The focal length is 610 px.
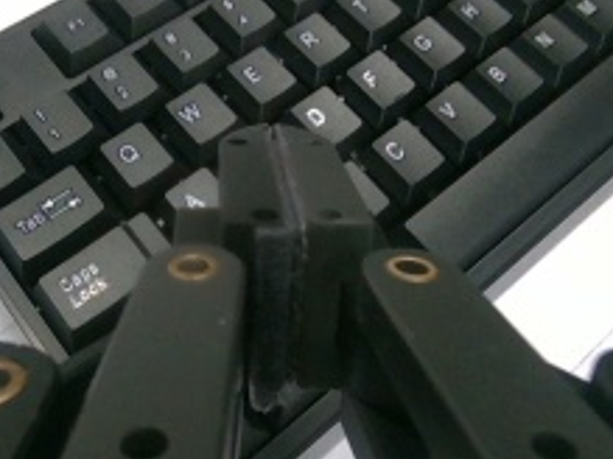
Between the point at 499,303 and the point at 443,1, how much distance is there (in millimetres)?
84

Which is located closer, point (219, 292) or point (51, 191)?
point (219, 292)

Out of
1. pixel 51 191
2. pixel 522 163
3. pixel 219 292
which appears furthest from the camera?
pixel 522 163

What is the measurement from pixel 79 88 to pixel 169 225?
0.044 meters

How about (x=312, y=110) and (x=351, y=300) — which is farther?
(x=312, y=110)

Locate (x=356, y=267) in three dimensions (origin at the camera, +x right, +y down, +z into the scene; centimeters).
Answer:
(0.6, 0.5, 7.8)

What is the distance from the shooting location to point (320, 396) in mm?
127

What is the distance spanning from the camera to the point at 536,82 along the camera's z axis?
16.4 cm

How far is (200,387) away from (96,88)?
0.111m

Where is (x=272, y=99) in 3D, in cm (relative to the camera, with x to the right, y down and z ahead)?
(-0.9, -3.2, 14.9)

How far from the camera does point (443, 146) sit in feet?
0.514

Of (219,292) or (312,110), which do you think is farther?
(312,110)

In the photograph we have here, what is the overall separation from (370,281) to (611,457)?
0.029m

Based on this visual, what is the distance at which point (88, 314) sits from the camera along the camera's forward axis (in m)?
0.121

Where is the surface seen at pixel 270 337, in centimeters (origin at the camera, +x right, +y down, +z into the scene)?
(-0.5, 1.4, 7.9)

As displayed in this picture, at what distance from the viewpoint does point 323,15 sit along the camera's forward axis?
167 millimetres

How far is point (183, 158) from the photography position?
0.467 ft

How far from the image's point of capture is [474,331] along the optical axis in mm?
63

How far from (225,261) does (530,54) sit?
13.0 cm

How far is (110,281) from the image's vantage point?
12.4 centimetres

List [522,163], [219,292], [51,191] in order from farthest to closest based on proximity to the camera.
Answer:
[522,163], [51,191], [219,292]

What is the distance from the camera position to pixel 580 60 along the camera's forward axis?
17.2cm
